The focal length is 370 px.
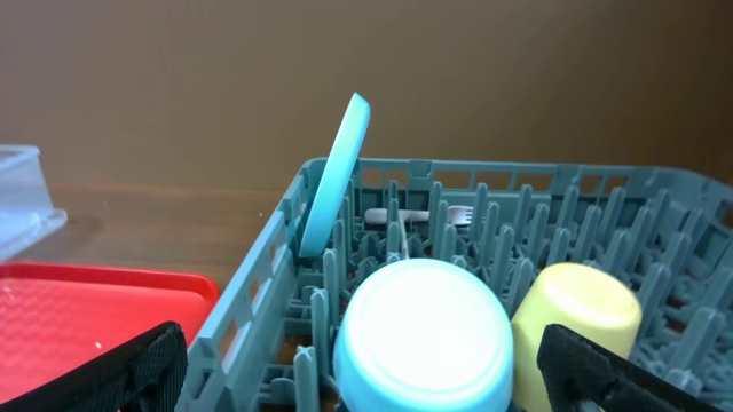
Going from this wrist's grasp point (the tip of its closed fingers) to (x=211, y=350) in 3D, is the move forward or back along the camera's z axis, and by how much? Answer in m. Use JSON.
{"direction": "forward", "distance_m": 0.113}

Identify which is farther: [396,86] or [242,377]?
[396,86]

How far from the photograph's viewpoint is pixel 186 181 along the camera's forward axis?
64.9 cm

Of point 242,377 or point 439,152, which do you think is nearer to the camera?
point 242,377

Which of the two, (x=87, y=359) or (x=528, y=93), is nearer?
(x=87, y=359)

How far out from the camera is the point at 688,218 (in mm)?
433

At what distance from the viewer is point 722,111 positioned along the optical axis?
1.731ft

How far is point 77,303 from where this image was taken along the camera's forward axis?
37.5 centimetres

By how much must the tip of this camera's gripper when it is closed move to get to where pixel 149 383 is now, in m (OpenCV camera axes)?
(-0.046, 0.004, -0.016)

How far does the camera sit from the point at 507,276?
1.254ft

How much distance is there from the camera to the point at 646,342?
318mm

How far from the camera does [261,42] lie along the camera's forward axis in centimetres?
54.2

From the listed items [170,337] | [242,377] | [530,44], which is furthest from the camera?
[530,44]

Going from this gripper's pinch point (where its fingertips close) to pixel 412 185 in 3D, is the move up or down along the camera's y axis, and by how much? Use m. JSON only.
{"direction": "up", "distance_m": 0.060}

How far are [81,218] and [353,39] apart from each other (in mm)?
483

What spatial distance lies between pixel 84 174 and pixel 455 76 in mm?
657

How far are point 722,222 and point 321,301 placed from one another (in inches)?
17.79

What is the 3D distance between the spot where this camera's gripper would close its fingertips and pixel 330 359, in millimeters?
206

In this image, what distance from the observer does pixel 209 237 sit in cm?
50.0

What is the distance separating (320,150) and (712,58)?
0.566m

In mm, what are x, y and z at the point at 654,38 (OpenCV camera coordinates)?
(395, -226, 498)

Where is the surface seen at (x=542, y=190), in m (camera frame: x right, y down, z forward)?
(0.237, -0.019, 0.491)

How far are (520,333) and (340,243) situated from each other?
0.581ft

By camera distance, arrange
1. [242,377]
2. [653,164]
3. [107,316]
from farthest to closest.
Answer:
[653,164] > [107,316] > [242,377]

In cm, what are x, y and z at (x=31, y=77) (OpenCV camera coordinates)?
(-53.2, -20.5, 59.1)

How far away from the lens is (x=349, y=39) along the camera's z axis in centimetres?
53.1

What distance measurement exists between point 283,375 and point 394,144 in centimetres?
39.9
